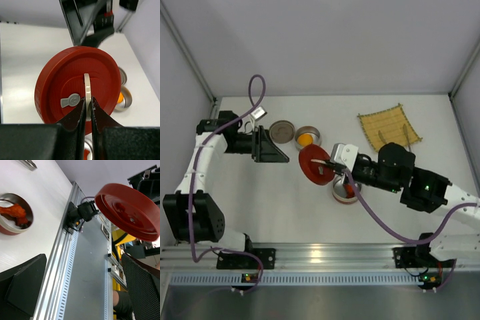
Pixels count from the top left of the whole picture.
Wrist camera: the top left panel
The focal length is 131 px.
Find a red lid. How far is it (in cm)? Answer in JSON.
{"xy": [60, 75], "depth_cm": 13.8}
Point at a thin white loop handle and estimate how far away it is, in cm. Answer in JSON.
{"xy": [87, 85], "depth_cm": 13.4}
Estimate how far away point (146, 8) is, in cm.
72.0
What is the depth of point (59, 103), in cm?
14.9
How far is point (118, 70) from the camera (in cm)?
17.4
